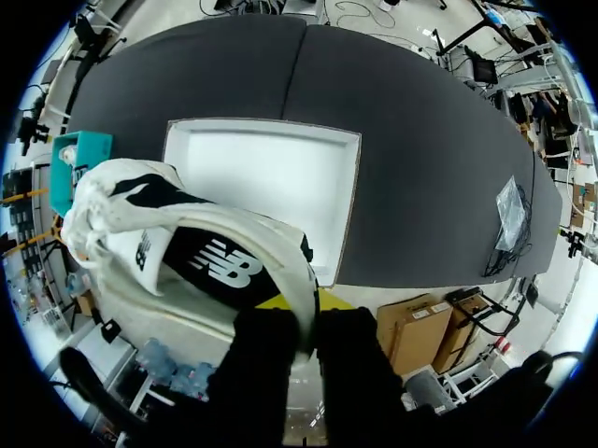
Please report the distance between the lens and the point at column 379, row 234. 45.9 cm
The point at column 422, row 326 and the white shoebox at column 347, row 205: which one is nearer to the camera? the white shoebox at column 347, row 205
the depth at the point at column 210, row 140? 39.7 cm
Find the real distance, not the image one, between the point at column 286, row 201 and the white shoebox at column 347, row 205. 14.7 cm
